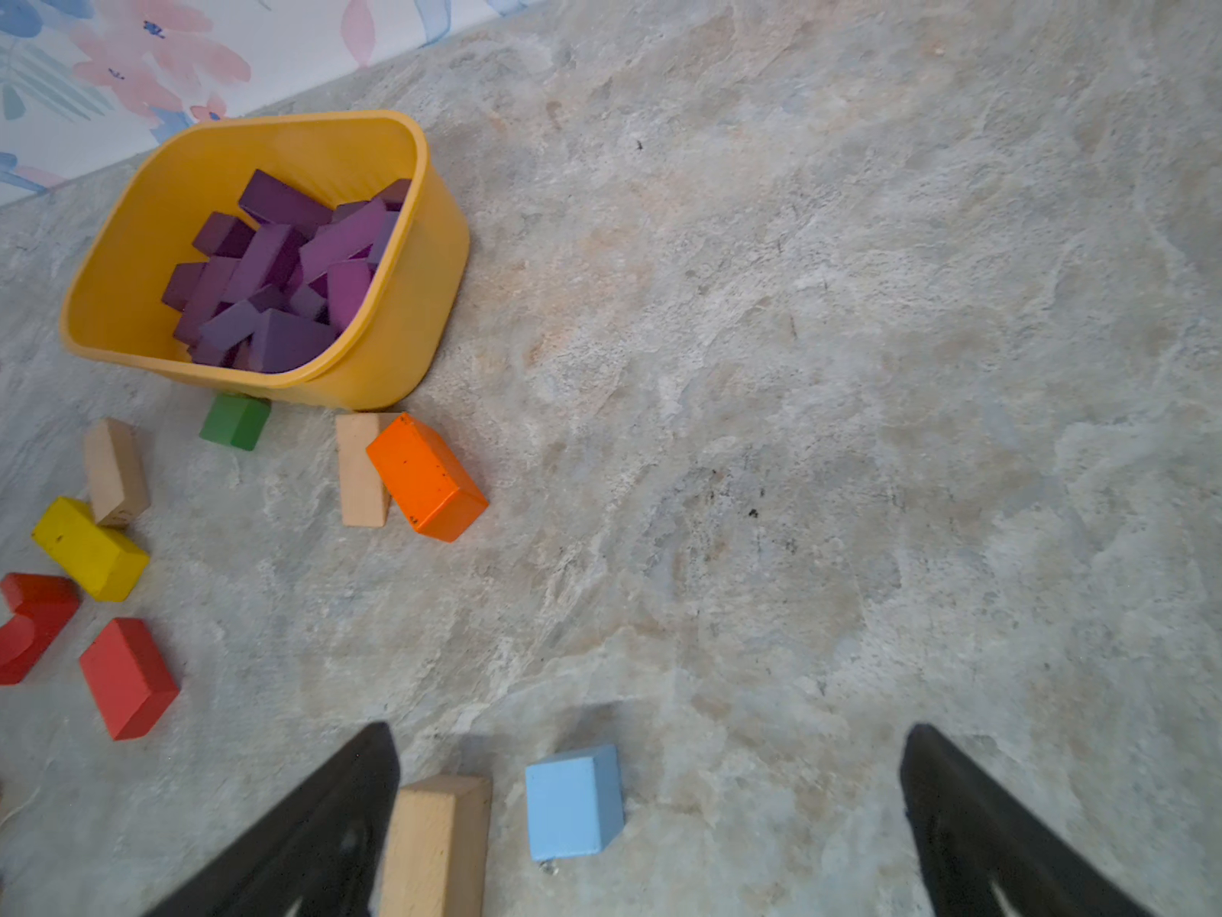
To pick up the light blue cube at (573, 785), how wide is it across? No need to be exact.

~41 millimeters

